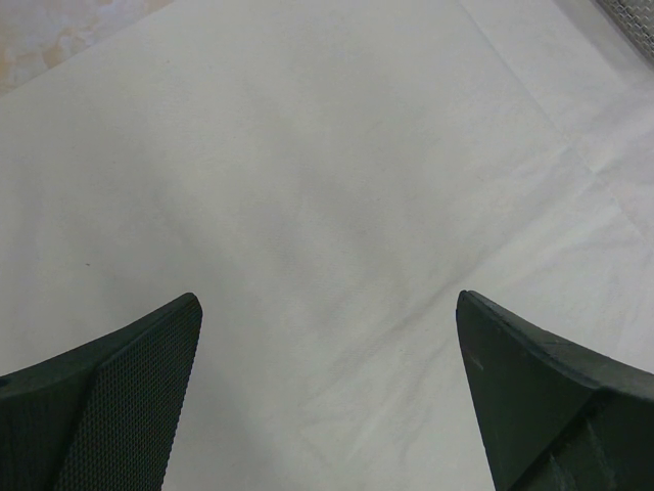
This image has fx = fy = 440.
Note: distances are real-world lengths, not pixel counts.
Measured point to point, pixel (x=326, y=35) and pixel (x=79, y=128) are twenty centimetres apart.
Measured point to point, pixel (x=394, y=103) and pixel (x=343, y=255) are thirteen centimetres apart.
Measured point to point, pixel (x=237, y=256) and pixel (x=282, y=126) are ten centimetres apart.
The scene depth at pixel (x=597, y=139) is thirty-five centimetres.
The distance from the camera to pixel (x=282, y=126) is thirty-three centimetres.
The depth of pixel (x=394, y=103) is thirty-four centimetres.
